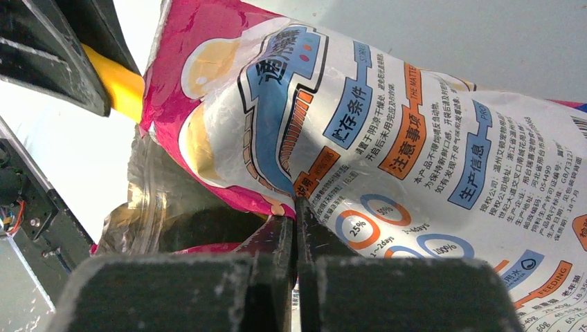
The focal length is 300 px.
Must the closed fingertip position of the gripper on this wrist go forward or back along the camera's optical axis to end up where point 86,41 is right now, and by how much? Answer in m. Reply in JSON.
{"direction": "forward", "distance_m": 0.050}

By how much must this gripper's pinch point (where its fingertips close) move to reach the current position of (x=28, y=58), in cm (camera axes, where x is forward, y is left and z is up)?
(2.9, 16.1, 8.3)

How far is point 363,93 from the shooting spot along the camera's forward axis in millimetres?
116

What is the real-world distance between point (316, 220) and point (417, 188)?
0.157ft

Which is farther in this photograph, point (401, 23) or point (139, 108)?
point (401, 23)

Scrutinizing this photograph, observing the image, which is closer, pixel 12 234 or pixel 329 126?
pixel 329 126

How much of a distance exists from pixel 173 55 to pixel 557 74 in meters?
0.343

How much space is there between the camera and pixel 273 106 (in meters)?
0.110

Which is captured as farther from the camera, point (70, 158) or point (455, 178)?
point (70, 158)

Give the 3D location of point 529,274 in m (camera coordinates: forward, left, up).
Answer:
(0.141, -0.112, -0.052)

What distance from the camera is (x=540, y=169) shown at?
136mm

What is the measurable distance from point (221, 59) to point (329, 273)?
10.9cm

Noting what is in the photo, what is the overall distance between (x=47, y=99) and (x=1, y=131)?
0.126m

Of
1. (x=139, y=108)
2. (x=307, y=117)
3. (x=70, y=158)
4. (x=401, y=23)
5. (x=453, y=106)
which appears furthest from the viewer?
(x=70, y=158)

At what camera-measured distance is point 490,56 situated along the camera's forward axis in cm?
30.0

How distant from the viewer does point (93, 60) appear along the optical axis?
0.177 m

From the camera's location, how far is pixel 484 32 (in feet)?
0.996

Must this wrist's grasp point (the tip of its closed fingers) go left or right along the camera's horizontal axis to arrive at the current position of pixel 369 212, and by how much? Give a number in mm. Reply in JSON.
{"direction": "right", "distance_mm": 33}

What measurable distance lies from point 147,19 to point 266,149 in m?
0.453

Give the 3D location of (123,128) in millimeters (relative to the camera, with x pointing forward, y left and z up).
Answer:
(449, 262, 57)

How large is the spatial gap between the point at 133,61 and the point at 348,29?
24.6 centimetres

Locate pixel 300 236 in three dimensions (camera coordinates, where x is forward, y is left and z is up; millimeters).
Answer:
(93, -1, -22)

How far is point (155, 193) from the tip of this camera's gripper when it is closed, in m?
0.112

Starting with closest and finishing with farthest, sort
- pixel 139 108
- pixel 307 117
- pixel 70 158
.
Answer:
pixel 307 117
pixel 139 108
pixel 70 158

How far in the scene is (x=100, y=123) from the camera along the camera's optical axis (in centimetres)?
46.7

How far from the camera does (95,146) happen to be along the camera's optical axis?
46.6 cm

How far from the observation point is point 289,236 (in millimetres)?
95
